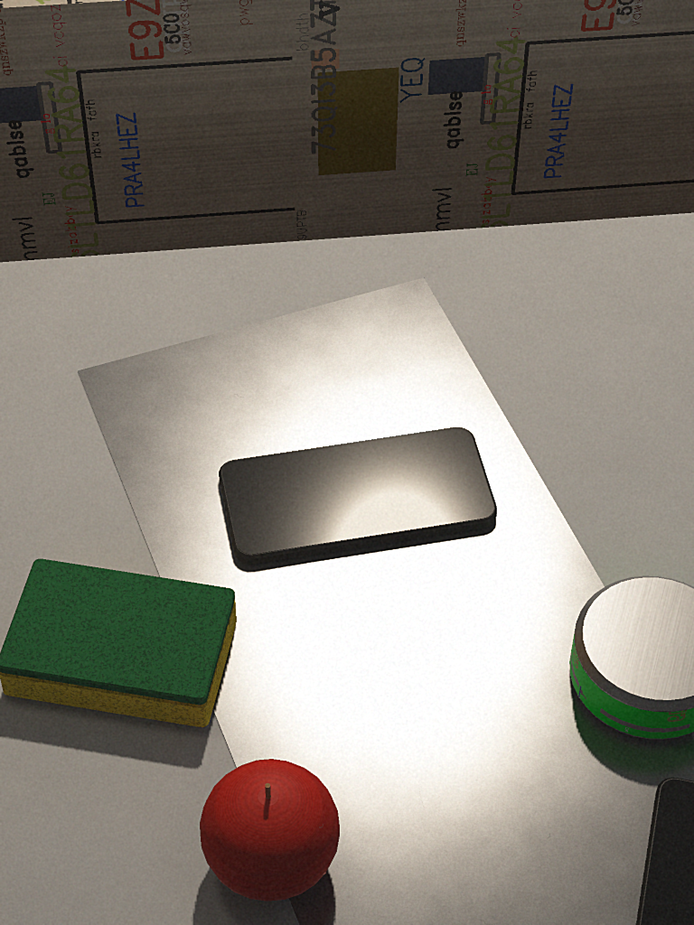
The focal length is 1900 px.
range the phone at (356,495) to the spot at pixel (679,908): 30 centimetres
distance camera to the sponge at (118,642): 99 centimetres
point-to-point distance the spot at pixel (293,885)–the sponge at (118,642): 17 centimetres
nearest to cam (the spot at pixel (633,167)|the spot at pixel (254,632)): the spot at pixel (254,632)
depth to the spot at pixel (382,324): 118 centimetres
